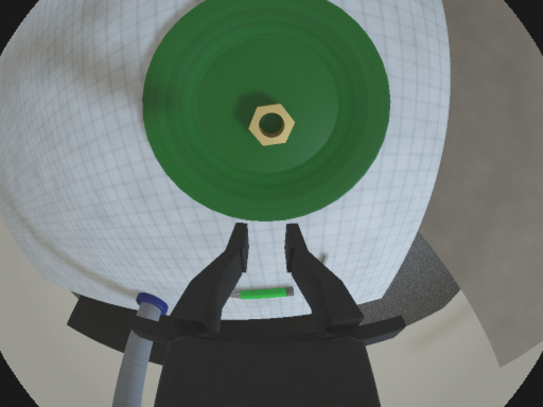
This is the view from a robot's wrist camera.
Which of the marker at pixel (263,294) or the plate at pixel (252,71) is the shorter distance from the camera?
Answer:
plate
Which would the camera see as farther away: the nut at pixel (278,137) or the surface at (143,214)?
Answer:
surface at (143,214)
depth of the surface at (363,192)
[cm] Just the number.
Answer:
24.4
Taking depth into account, what's the distance between the nut at pixel (278,137) and the plate at pixel (252,71) (cm)? Just the number.
Answer:
7.4
how far is the surface at (407,77) from the marker at pixel (263,294) in real life
[cm] Just the number.
Answer:
41.6
